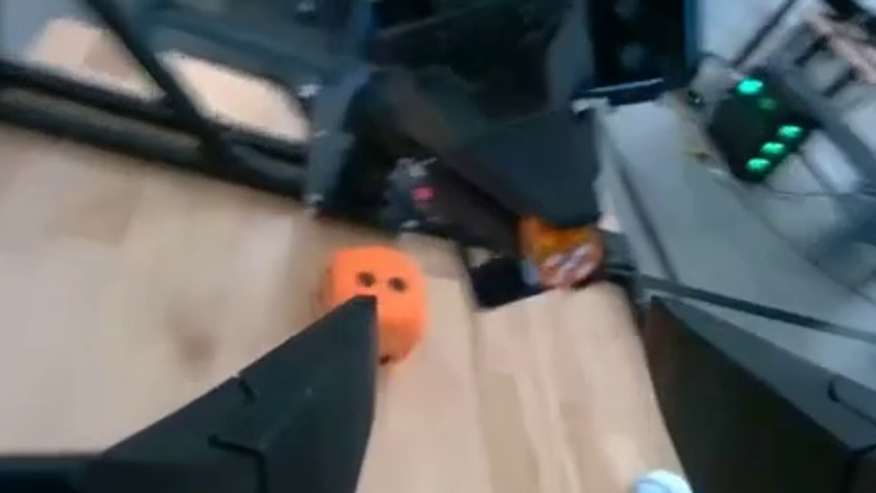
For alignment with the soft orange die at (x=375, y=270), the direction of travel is left.
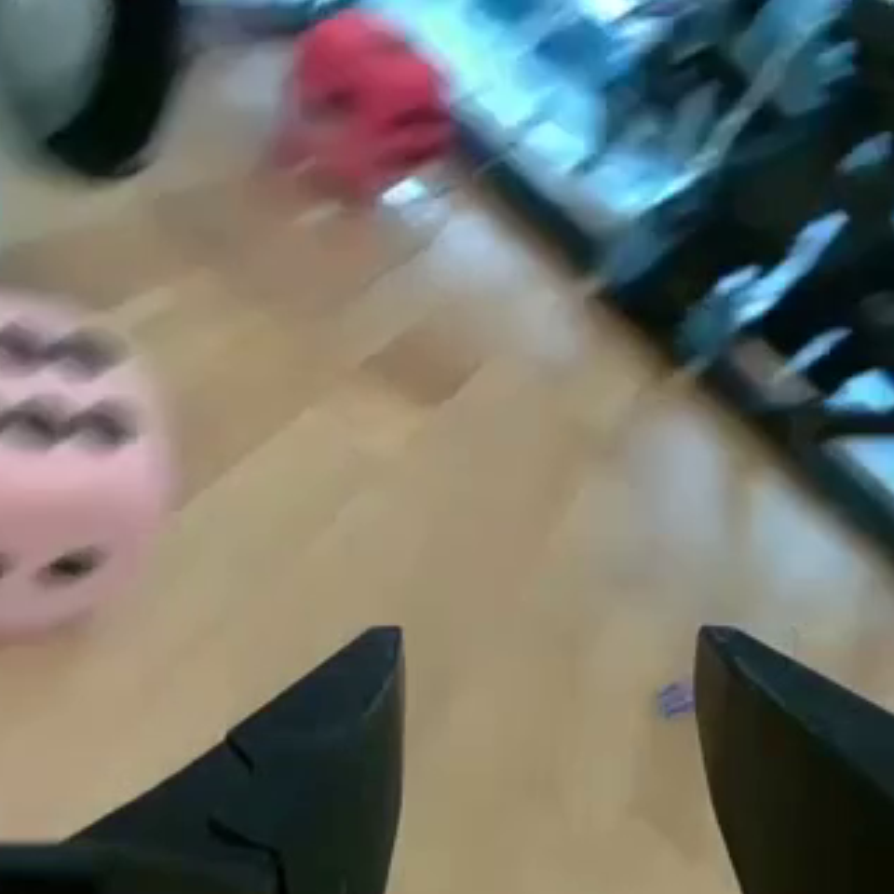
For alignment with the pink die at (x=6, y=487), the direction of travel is left.
